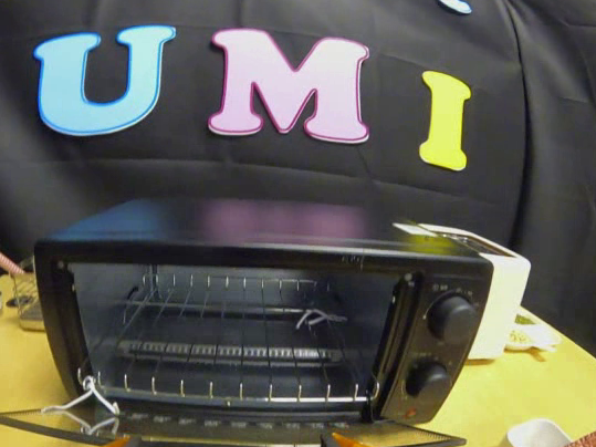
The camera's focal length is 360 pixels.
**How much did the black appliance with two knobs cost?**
Can't tell from the photo

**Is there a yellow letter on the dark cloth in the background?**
Yes, there is

**Estimate the distance between the camera and point (40, 268). Use mm.**
208 millimeters

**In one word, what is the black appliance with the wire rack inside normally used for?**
Cooking

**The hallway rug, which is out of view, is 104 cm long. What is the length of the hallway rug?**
The hallway rug is 104 cm long.

